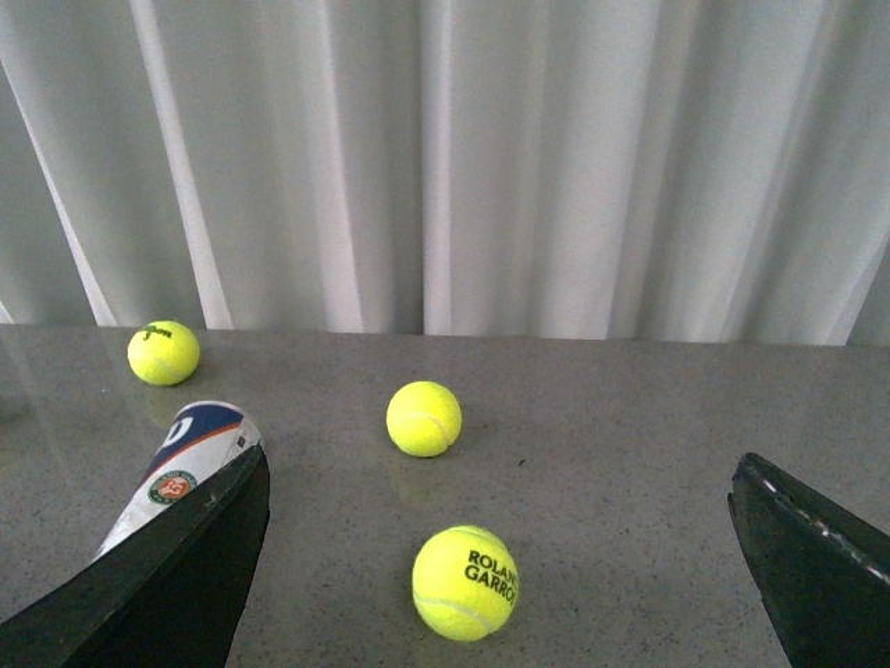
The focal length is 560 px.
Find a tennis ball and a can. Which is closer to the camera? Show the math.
Tennis ball: pixel (465, 578), depth ≈ 32.7 cm
Can: pixel (212, 432), depth ≈ 42.7 cm
Depths: 32.7 < 42.7
Closer to the camera: tennis ball
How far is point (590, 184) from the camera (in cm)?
60.3
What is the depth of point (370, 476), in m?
0.487
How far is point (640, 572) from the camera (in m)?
0.404
